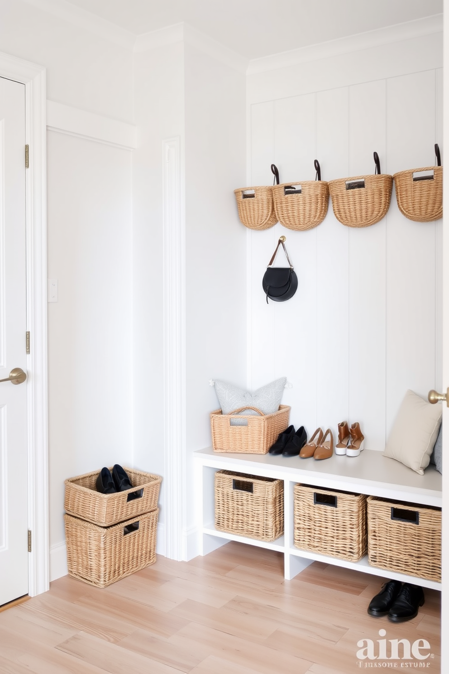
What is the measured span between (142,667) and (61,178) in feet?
6.69

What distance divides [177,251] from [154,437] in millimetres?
950

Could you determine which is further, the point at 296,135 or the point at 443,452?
the point at 296,135

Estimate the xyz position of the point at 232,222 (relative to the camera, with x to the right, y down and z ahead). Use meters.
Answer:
(0.05, -0.63, 3.30)

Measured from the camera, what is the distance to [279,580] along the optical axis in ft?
9.11

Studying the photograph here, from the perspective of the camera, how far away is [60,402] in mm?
2781

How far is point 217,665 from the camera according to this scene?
211cm

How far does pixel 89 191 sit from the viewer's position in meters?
2.89

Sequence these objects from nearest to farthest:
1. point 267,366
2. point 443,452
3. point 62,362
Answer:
point 443,452 → point 62,362 → point 267,366

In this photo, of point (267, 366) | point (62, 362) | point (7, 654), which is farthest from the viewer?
point (267, 366)

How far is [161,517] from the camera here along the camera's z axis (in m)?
3.03

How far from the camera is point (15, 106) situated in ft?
8.16

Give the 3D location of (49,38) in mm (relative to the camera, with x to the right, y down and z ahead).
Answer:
(-766, -1303, 2625)

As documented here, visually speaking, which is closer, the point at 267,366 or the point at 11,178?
the point at 11,178

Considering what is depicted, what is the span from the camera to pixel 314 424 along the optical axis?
10.6 feet

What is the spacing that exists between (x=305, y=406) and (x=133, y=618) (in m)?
1.39

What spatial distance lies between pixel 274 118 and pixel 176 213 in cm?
86

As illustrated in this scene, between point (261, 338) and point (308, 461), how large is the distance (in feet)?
2.65

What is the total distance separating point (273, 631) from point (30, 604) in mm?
1026

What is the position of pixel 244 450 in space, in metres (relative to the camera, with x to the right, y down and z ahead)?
(0.10, 0.57, 3.03)

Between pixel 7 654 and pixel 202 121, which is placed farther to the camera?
pixel 202 121

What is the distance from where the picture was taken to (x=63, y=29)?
2688 mm

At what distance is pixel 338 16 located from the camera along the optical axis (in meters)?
2.75
